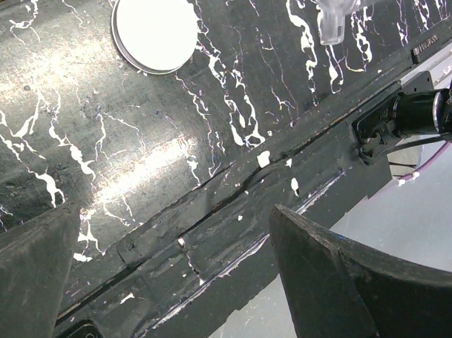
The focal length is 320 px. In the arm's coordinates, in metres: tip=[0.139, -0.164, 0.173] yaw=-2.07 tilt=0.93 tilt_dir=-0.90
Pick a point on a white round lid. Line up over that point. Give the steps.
White round lid: pixel (156, 18)
Going straight down, the gripper lands at: (94, 184)
Gap right in the picture ≈ 0.056 m
Gap up in the picture ≈ 0.154 m
Picture right, in the arm's axes = (cos(yaw), sin(yaw)) = (cos(-2.07), sin(-2.07)) = (-0.479, -0.878)
Picture up, in the arm's axes = (-sin(yaw), cos(yaw)) = (0.878, -0.479)
Move = gap right × picture right + gap up × picture up = 0.056 × (-0.479, -0.878) + 0.154 × (0.878, -0.479) = (0.108, -0.123) m
Target = tip + move = (0.139, -0.164) + (0.108, -0.123) = (0.247, -0.287) m
Distance to move = √(0.108² + (-0.123)²) = 0.164 m
Lined up before the move (within 0.02 m)? 0.164 ≥ 0.02, so no
